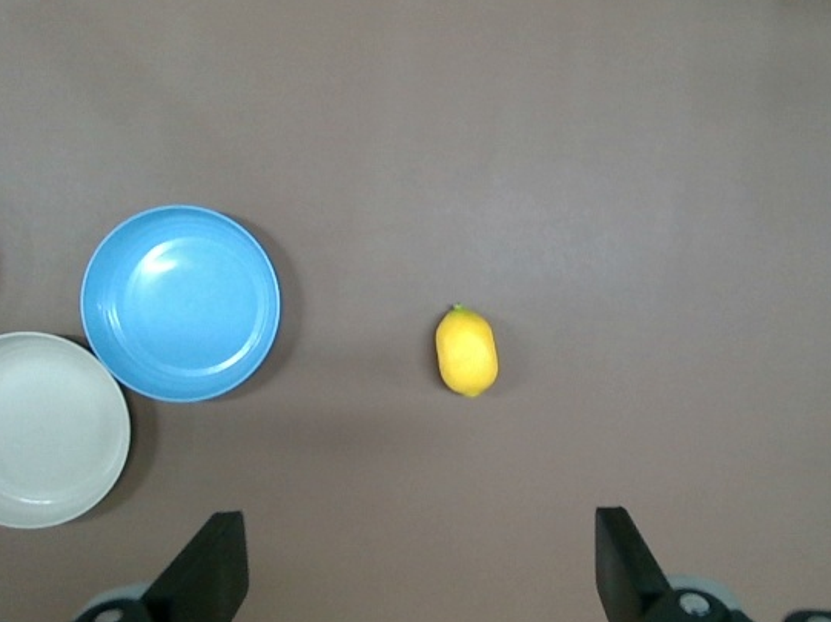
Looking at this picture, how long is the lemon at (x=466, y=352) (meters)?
about 0.093 m

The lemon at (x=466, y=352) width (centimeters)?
about 6.2 cm

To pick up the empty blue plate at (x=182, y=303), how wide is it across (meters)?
about 0.200 m

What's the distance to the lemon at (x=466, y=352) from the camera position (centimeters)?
about 57.1 cm

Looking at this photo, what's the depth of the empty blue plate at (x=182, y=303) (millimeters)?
about 613 mm

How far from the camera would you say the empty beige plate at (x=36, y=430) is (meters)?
about 0.605 m

